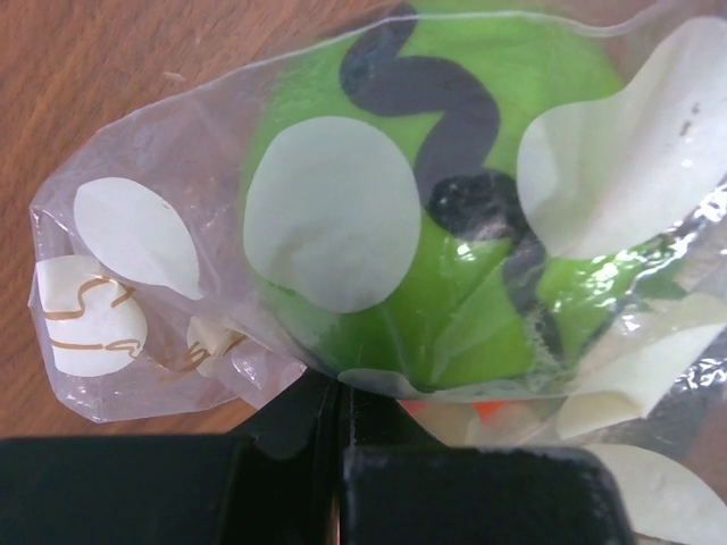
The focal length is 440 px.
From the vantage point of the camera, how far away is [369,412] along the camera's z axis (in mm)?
86

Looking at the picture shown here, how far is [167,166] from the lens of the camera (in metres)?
0.120

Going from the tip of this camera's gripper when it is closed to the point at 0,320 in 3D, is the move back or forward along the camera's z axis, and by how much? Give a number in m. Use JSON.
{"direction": "forward", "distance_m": 0.028}

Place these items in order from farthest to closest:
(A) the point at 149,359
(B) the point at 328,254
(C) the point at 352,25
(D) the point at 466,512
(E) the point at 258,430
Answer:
(A) the point at 149,359 > (C) the point at 352,25 > (B) the point at 328,254 > (E) the point at 258,430 > (D) the point at 466,512

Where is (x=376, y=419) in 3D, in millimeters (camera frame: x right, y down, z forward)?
(1, 27, 83)

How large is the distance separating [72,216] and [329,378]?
88mm

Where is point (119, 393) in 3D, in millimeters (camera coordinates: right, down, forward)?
(-85, 40, 148)

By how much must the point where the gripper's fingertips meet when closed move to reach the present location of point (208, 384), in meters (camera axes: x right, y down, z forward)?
(-0.051, 0.015, 0.011)

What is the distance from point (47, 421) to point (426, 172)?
0.717 feet

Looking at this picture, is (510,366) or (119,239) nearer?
(510,366)

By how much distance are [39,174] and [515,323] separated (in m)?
0.155

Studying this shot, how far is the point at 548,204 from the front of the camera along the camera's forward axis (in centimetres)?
8.7

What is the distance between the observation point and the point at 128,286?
0.424 feet

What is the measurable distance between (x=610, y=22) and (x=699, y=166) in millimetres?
47

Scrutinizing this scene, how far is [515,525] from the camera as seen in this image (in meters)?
0.029

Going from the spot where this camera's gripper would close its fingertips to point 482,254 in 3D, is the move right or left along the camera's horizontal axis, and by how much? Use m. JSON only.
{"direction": "right", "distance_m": 0.030}

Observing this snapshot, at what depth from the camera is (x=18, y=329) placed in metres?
0.178

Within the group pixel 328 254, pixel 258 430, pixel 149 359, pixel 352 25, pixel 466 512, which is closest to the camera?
pixel 466 512

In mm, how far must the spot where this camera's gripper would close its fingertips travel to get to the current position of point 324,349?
45

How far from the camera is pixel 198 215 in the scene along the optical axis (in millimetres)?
117

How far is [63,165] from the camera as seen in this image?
134 mm

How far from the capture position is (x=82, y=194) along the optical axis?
0.122m

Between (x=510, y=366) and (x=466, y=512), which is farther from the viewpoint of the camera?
(x=510, y=366)

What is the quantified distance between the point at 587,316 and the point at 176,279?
0.338 ft

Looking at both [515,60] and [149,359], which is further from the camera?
[149,359]

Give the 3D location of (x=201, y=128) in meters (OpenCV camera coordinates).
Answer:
(-0.047, -0.041, 0.121)

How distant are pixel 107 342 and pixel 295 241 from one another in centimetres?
8.1
